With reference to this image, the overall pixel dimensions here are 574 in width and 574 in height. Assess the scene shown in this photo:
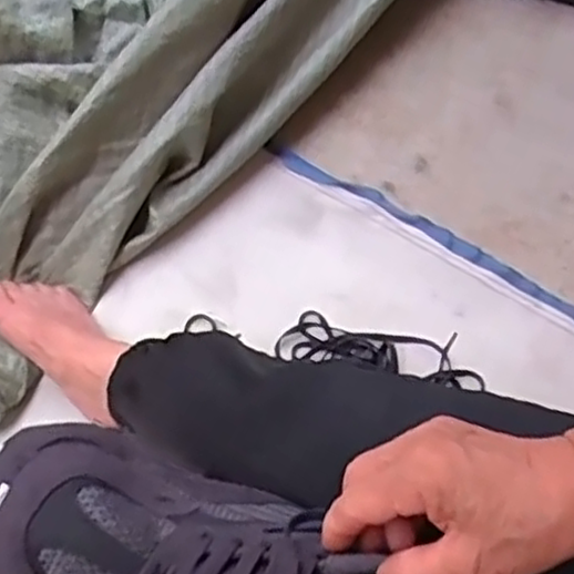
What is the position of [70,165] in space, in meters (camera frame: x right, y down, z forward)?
(-0.221, -0.125, 0.825)

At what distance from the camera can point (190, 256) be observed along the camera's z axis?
2.883ft

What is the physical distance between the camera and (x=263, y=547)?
0.37 m

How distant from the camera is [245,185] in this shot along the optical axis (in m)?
0.91

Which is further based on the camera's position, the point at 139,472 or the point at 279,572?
the point at 139,472

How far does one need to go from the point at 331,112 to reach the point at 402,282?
9.38 inches

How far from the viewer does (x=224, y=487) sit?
44.3cm

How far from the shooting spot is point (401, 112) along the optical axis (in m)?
0.95

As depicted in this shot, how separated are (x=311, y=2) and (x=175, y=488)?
66.2 cm

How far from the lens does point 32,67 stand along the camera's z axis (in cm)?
81.0

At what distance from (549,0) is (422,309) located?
0.49m

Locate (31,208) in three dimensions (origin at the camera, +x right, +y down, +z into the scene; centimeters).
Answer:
(-25.9, -8.0, 82.6)

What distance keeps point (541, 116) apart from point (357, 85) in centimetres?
23.5

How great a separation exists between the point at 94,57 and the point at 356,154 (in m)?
0.32

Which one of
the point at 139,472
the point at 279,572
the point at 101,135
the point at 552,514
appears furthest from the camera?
the point at 101,135

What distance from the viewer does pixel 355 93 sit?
96.3cm

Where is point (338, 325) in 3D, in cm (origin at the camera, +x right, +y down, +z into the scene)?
(5.5, 4.0, 83.9)

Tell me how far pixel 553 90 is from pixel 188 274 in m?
0.52

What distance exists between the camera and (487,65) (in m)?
1.00

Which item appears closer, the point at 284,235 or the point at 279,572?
the point at 279,572

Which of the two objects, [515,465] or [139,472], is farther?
[139,472]

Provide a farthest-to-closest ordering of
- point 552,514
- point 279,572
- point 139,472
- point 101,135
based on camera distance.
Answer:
point 101,135 > point 139,472 > point 279,572 > point 552,514

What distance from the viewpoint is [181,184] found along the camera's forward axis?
34.36 inches
